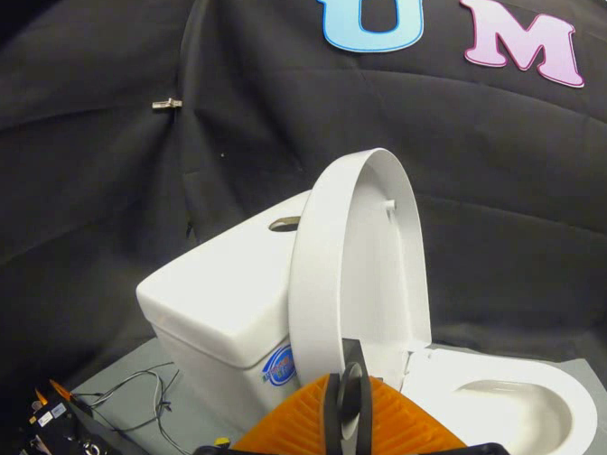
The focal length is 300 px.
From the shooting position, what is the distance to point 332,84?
75.9 cm

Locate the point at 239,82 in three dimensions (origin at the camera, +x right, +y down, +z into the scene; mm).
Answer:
(-235, -565, 880)

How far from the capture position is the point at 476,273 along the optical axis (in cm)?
77.8

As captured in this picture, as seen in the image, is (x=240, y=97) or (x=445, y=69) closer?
(x=445, y=69)

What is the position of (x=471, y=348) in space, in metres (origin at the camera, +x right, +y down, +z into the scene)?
(0.601, 0.503, 0.866)

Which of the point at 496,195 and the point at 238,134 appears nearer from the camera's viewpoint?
the point at 496,195

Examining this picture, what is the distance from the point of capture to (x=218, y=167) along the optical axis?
41.33 inches

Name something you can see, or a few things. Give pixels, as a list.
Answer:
- dark flush button [284,224]
- white toilet lid [359,264]
- tank [219,301]
- grey floor mat [602,436]

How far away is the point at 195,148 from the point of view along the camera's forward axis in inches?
40.16

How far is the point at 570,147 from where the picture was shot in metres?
0.522

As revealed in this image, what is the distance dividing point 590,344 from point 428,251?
86.7 cm

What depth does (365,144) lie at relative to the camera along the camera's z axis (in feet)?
2.589

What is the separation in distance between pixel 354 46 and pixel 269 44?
0.281 meters

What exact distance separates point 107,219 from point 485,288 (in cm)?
129.9

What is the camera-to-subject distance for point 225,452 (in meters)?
0.062

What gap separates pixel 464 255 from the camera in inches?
30.52

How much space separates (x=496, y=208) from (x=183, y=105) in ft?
3.664

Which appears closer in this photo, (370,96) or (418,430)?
(418,430)
